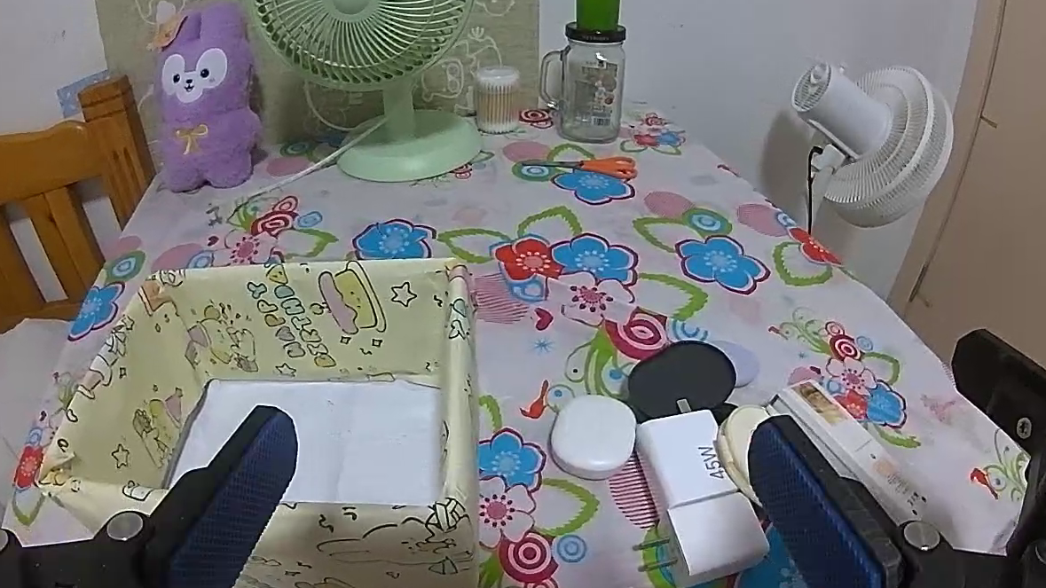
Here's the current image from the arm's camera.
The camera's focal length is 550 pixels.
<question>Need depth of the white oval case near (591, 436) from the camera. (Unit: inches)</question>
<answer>approximately 11.4 in</answer>
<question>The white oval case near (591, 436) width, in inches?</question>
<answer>approximately 1.9 in</answer>
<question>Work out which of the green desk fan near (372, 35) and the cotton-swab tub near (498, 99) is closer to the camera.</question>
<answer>the green desk fan</answer>
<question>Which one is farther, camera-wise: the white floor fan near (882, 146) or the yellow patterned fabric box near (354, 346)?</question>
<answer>the white floor fan</answer>
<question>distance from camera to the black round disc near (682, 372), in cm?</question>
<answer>approximately 32.7 cm</answer>
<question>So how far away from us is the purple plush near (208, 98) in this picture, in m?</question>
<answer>approximately 0.530 m</answer>
